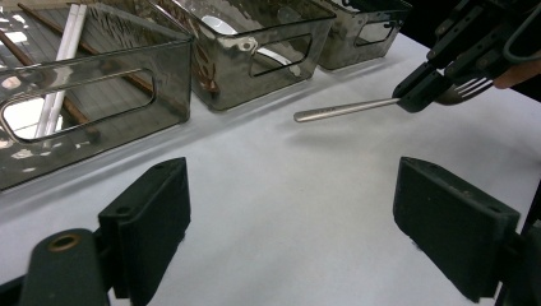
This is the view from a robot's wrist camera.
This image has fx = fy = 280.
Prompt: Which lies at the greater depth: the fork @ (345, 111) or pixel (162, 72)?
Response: The fork @ (345, 111).

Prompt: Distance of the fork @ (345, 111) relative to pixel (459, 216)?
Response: 20.4 centimeters.

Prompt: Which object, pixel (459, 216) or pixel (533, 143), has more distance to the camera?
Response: Pixel (533, 143).

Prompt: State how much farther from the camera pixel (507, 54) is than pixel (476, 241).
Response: 12.3 centimeters.

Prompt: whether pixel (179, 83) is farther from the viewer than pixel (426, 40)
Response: No.

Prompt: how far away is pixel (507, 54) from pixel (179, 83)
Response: 23.3 centimeters.

